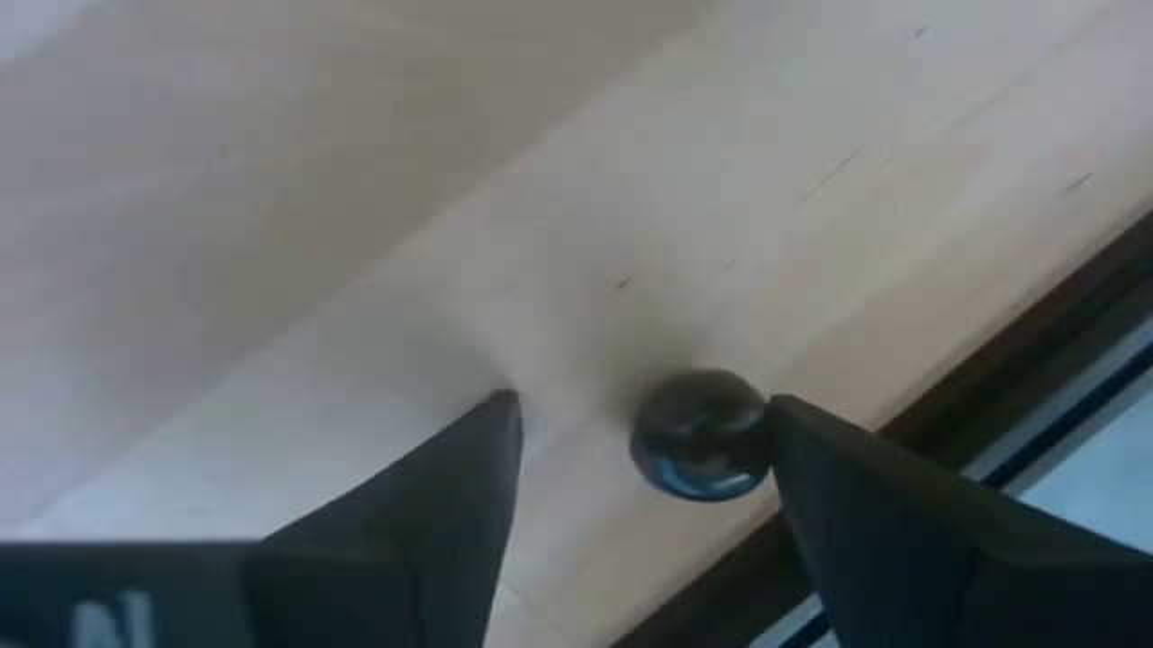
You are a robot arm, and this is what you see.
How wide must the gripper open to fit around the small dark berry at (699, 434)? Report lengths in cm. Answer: Somewhere near 2.2 cm.
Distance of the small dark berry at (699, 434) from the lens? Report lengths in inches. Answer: About 3.6 in.
